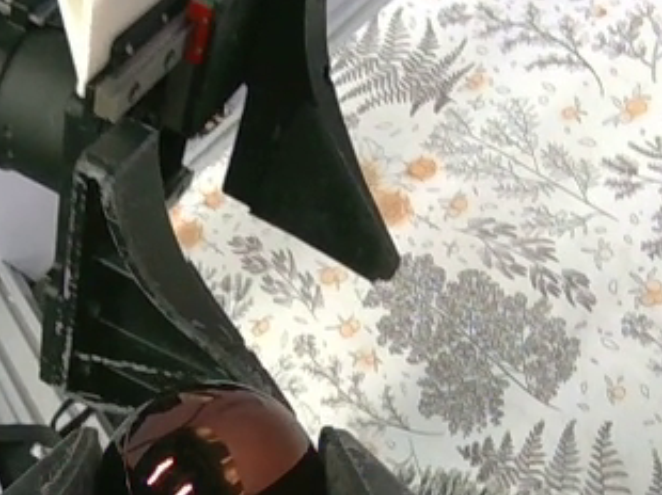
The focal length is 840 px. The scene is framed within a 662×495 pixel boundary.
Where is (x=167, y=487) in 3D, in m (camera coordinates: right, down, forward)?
(-0.024, 0.035, 0.117)

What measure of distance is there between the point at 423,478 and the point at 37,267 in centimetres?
44.7

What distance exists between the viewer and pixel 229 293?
2.138ft

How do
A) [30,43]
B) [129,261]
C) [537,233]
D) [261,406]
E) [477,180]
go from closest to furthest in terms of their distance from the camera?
[261,406]
[129,261]
[30,43]
[537,233]
[477,180]

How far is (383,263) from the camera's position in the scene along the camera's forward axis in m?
0.327

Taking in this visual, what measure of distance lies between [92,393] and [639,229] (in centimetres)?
41.6

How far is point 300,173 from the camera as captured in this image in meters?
0.319

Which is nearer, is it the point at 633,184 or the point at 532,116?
the point at 633,184

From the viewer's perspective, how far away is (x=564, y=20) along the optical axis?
67.1 centimetres

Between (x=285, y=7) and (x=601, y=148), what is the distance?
1.238ft

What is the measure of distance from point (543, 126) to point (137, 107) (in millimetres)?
432

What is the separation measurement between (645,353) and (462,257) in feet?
0.444

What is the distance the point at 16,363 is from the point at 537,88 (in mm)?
472

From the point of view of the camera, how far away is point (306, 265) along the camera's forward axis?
640mm

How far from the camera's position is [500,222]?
1.976 feet

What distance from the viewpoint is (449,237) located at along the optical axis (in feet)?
2.003

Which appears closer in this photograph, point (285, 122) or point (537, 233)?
point (285, 122)

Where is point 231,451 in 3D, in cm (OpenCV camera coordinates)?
(-1.5, 3.0, 12.0)

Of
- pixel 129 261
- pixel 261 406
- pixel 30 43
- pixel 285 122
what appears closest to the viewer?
pixel 261 406

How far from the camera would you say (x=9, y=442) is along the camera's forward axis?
475mm

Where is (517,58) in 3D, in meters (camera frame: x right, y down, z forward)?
(0.136, -0.139, 0.668)

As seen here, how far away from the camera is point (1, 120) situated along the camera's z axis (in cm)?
25.3

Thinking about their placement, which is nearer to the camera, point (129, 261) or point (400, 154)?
point (129, 261)
